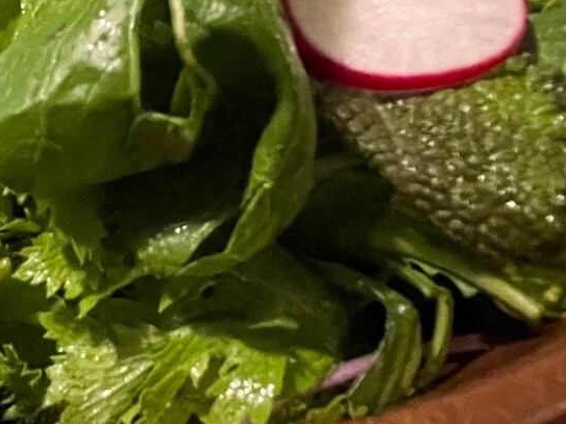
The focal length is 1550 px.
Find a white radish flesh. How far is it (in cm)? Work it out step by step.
Position in the image: (402, 8)
Opposite edges: (286, 2), (526, 18)
Apparent size = √((526 − 286)² + (18 − 2)²) = 241 px
True size ≈ 3.7 cm
Distance from the camera = focal length × true size ÷ apparent size = 1550 × 3.7 ÷ 241 = 23.8 cm
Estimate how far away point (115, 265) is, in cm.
23.2
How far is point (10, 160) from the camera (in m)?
0.215
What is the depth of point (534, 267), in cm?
22.7
